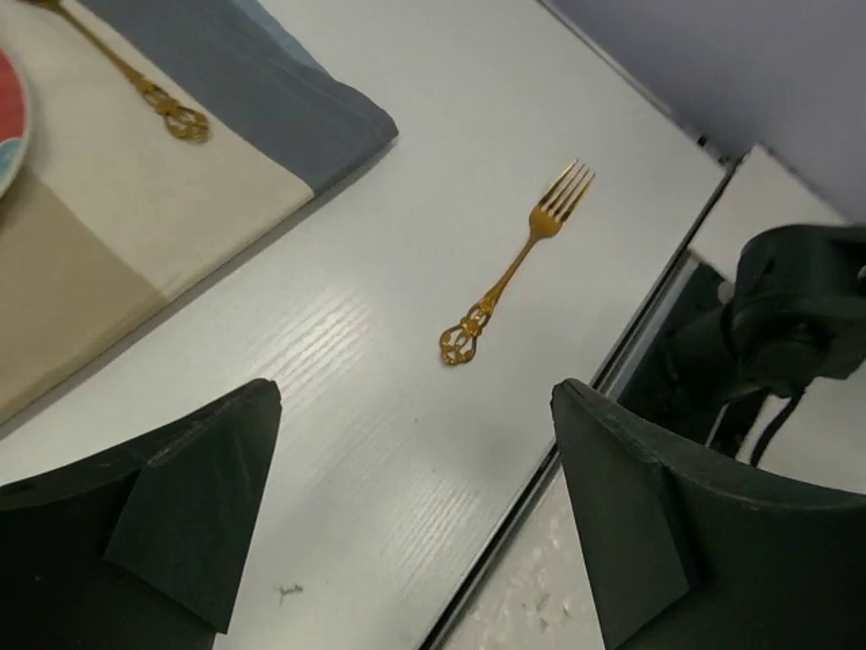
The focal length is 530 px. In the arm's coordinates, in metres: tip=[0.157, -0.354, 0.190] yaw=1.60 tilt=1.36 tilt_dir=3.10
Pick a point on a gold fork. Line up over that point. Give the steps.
Gold fork: pixel (458, 341)
Where the gripper would land: (318, 492)
Gap right in the image ≈ 0.082 m
Gap up in the image ≈ 0.103 m
Image right, in the arm's axes = (cos(yaw), sin(yaw)) = (cos(1.60), sin(1.60)) = (-0.029, 1.000)
Image up, in the arm's axes = (-sin(yaw), cos(yaw)) = (-1.000, -0.029)
Move = gap right × image right + gap up × image up = 0.082 × (-0.029, 1.000) + 0.103 × (-1.000, -0.029) = (-0.105, 0.079) m
Goal = tip + move = (0.157, -0.354) + (-0.105, 0.079) = (0.052, -0.275) m
Length of the move = √((-0.105)² + 0.079²) = 0.131 m
Lined up to begin with (within 0.02 m)? 0.131 ≥ 0.02, so no
